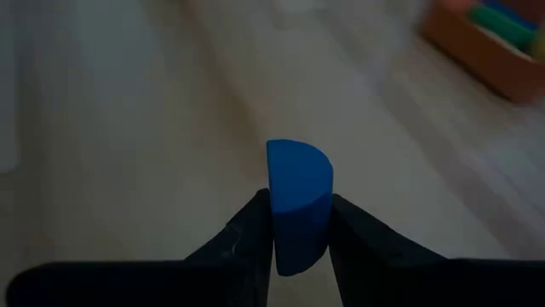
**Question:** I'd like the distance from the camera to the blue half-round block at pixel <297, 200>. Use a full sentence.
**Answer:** Relative to the camera, the blue half-round block at pixel <297, 200> sits at a depth of 0.077 meters.

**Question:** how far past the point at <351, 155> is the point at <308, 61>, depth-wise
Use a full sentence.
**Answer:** The point at <308, 61> sits deeper in the scene than the point at <351, 155>, by 0.047 meters.

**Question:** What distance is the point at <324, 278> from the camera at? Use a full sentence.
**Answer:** The point at <324, 278> appears at a camera distance of 0.152 meters.

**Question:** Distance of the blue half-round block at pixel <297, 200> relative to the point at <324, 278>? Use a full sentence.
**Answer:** Going straight from the point at <324, 278> to the blue half-round block at pixel <297, 200> covers 0.095 meters.

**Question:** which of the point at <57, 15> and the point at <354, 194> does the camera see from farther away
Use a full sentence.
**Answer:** Out of the point at <57, 15> and the point at <354, 194>, the one further from the camera is the point at <57, 15>.

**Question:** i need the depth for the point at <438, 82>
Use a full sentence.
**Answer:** The camera sees the point at <438, 82> at a depth of 0.257 meters.

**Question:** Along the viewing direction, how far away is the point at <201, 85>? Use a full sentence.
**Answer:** The distance between the lens and the point at <201, 85> is 0.212 meters.

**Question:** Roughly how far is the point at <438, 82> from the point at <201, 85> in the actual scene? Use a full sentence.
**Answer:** Measured point to point, the point at <438, 82> and the point at <201, 85> are 0.215 meters apart.

